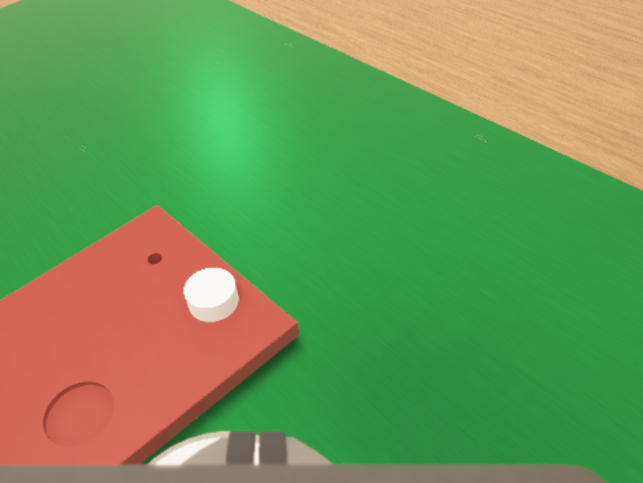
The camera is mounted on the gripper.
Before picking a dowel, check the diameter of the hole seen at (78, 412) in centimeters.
3.8
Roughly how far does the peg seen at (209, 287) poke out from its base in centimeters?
1.4
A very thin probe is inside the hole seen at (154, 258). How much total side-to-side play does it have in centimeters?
1.0
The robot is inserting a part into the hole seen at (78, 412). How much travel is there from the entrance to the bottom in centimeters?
0.4
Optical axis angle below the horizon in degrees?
46
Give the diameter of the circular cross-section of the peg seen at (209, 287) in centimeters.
3.1
